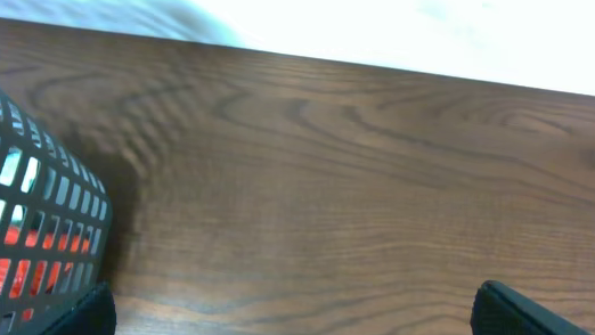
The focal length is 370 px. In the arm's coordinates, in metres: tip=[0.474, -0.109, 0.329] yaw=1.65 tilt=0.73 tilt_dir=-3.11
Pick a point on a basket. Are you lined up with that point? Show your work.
Basket: pixel (24, 210)
Spot straight below the gripper: (285, 300)
Gap right in the picture ≈ -0.184 m
Gap up in the picture ≈ 0.061 m
Picture right, in the arm's axes = (cos(yaw), sin(yaw)) = (cos(1.65), sin(1.65)) = (-0.079, 0.997)
Picture up, in the arm's axes = (-sin(yaw), cos(yaw)) = (-0.997, -0.079)
Move = gap right · picture right + gap up · picture up = -0.184 · (-0.079, 0.997) + 0.061 · (-0.997, -0.079) = (-0.046, -0.188) m
Target = tip + move = (0.474, -0.109) + (-0.046, -0.188) = (0.428, -0.297) m
Length of the move = √((-0.046)² + (-0.188)²) = 0.194 m
Lined up (within 0.02 m)? 0.194 ≥ 0.02, so no
